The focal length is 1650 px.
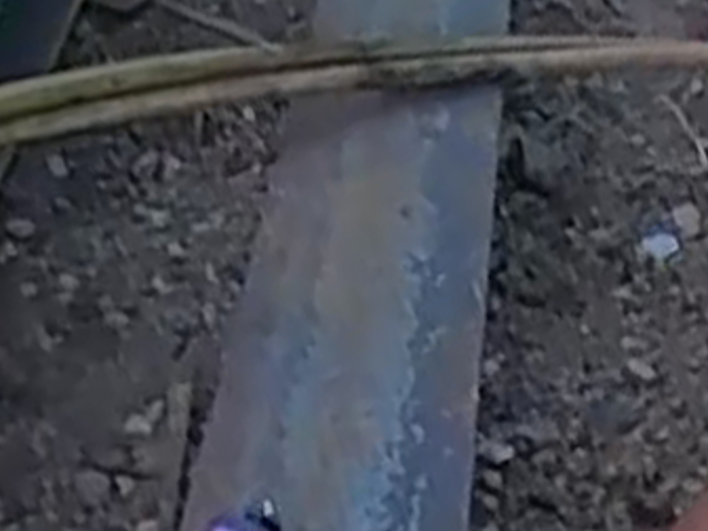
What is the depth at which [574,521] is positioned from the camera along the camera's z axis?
69.2 centimetres

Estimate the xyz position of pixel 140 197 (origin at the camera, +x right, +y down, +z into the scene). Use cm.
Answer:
(-10.9, -3.5, 85.8)

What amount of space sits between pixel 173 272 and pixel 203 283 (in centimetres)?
1.6

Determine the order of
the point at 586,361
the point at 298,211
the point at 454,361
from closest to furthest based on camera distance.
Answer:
the point at 454,361 < the point at 298,211 < the point at 586,361

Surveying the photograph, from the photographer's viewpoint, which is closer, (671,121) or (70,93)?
(70,93)

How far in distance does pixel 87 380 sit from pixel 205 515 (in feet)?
0.64

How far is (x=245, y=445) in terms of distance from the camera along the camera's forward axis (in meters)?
0.60

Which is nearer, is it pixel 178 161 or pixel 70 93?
pixel 70 93

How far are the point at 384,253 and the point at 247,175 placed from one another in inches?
8.08

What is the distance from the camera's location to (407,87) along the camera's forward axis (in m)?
0.78

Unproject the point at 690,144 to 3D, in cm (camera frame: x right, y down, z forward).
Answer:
(19.2, -7.0, 93.3)

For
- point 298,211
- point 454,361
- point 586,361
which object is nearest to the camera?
point 454,361

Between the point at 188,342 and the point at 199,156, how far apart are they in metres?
0.15

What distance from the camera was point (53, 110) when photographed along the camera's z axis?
0.70 meters

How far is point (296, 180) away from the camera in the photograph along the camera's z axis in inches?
28.55

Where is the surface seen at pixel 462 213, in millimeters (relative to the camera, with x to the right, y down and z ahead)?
(47, -22, 710)

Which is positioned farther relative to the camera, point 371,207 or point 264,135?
point 264,135

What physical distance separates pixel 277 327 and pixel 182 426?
0.09m

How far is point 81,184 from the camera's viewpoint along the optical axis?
863 millimetres

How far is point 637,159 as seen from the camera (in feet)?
3.01

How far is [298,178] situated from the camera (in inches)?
28.62

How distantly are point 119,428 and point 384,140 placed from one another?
0.18m

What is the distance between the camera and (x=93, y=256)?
81.4cm
